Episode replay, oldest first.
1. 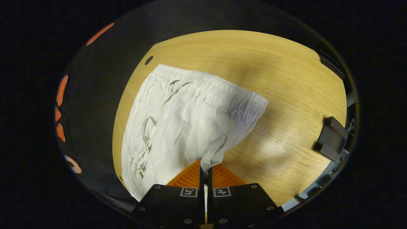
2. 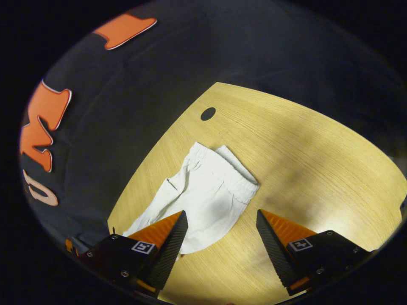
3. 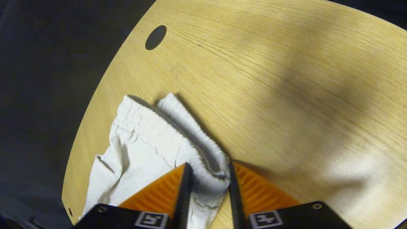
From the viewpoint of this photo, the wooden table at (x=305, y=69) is 5 inches away.
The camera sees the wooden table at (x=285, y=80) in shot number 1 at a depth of 4 inches.
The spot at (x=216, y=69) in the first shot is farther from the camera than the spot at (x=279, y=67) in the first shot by 2 inches.
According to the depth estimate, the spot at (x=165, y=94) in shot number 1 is 8 inches from the camera.
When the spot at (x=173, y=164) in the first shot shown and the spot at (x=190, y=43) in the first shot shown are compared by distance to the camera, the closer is the spot at (x=173, y=164) in the first shot shown.
